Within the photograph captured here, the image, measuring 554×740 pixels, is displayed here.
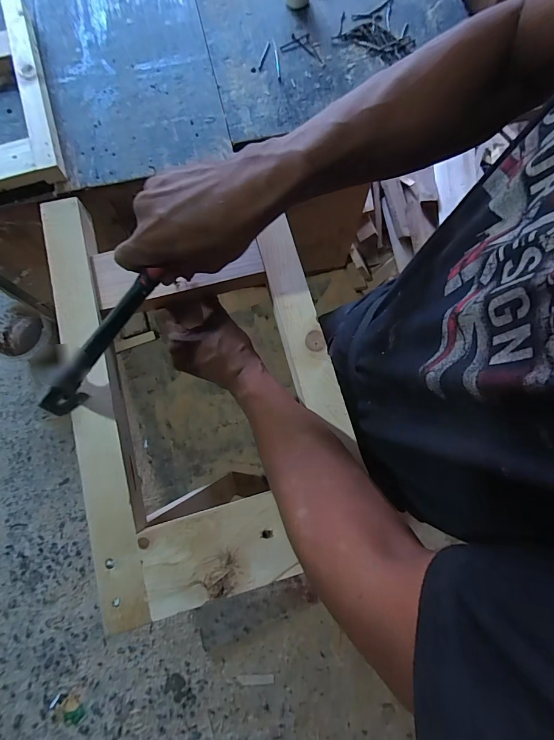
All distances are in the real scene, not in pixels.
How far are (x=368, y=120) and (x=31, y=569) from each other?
59.22 inches

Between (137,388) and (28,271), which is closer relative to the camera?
(28,271)

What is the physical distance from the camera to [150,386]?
134.0 centimetres

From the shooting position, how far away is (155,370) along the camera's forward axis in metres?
1.36

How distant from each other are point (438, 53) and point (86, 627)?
1.55 metres

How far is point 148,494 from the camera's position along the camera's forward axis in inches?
49.02

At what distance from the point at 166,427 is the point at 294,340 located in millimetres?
1050

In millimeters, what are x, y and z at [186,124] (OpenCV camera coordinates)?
(-179, -486, 700)

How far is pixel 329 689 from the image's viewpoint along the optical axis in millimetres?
1109

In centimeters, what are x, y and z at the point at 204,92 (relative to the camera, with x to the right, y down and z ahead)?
(-14.8, -56.2, 71.6)

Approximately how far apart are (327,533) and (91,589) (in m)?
1.29

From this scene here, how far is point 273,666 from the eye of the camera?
1124 millimetres

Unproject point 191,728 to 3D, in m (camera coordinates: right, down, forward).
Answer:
(-0.256, 1.070, 1.056)

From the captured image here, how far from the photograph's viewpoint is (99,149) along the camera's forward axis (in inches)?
26.76

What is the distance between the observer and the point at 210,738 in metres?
1.05

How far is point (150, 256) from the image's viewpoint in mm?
285

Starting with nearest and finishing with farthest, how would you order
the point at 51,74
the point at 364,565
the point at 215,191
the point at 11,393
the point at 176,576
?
1. the point at 364,565
2. the point at 215,191
3. the point at 176,576
4. the point at 51,74
5. the point at 11,393

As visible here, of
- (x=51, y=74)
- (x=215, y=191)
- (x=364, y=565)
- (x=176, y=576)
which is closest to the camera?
(x=364, y=565)

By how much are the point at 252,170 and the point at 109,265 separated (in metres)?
0.21

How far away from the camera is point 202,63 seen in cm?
73.5

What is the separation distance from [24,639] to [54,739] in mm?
283

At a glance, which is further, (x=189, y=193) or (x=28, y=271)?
(x=28, y=271)

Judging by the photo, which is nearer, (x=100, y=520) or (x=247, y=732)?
(x=100, y=520)
